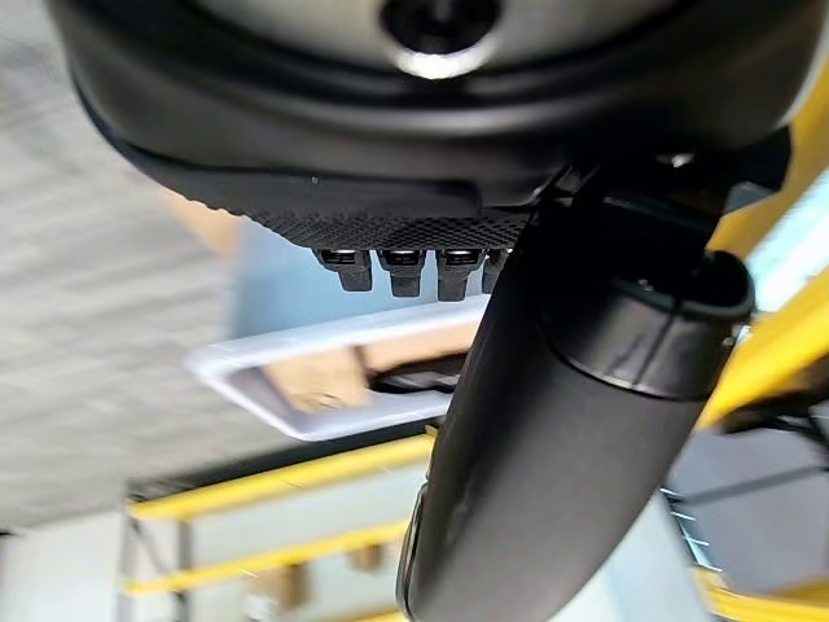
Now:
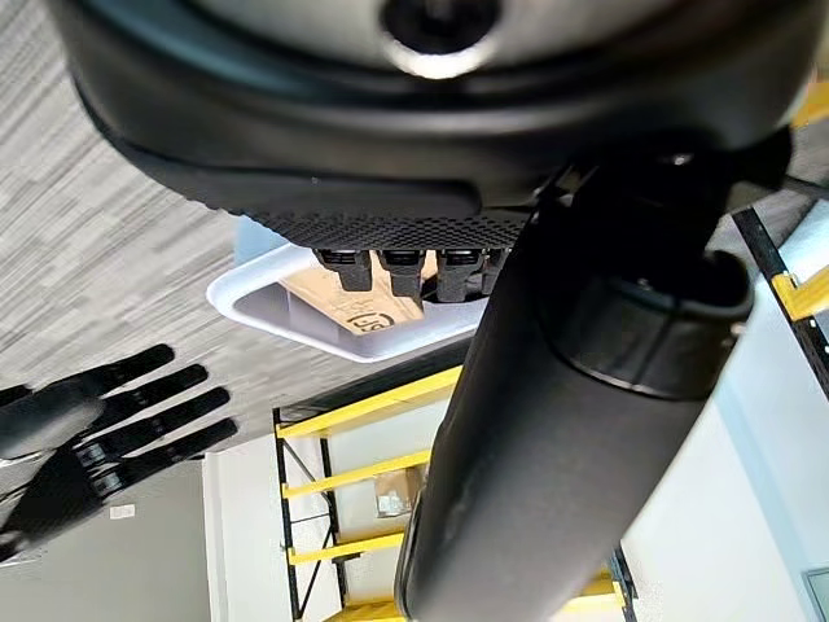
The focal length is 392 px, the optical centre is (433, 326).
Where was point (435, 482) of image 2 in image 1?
on the gripper
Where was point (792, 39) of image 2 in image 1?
on the gripper
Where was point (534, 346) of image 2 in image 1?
on the gripper
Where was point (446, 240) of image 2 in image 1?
on the gripper
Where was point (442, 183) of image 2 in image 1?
on the gripper
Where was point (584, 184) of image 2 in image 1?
on the gripper
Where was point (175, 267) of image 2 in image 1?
[90, 306]
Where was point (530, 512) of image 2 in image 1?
on the gripper
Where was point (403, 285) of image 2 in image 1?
on the gripper
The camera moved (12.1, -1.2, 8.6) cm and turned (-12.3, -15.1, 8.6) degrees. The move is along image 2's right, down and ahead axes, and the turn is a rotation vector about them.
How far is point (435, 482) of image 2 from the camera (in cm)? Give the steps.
Match in image 1: it moves with the camera, so can't triangulate
Estimated depth ≈ 7.8 cm
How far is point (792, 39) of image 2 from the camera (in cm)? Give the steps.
Match in image 1: it moves with the camera, so can't triangulate
Estimated depth ≈ 4.3 cm
